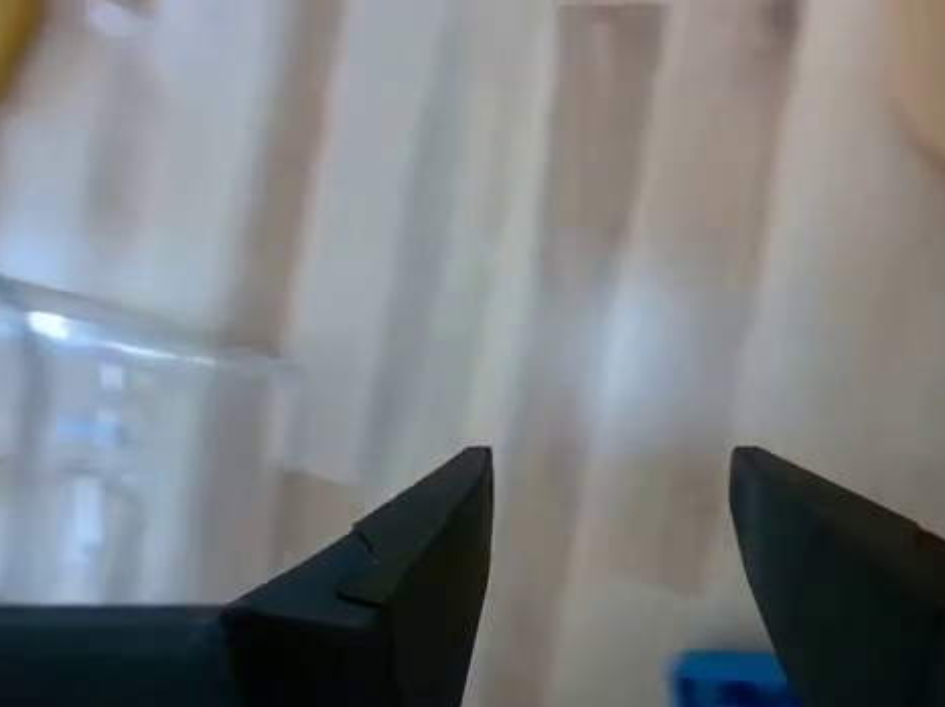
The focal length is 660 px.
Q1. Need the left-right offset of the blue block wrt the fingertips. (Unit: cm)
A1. right: 4.3

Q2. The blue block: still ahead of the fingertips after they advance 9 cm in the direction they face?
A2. Nope

